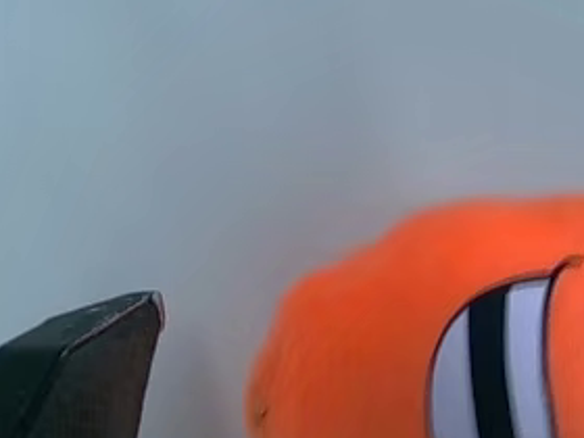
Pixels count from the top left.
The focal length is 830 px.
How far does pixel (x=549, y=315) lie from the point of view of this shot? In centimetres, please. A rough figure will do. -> 12 cm
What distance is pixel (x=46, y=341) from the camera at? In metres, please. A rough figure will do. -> 0.08 m
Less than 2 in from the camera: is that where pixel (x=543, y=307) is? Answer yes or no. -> no
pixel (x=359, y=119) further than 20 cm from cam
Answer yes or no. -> no
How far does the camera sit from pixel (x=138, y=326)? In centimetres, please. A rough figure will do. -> 10 cm
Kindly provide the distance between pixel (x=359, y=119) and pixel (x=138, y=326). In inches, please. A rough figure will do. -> 3 in
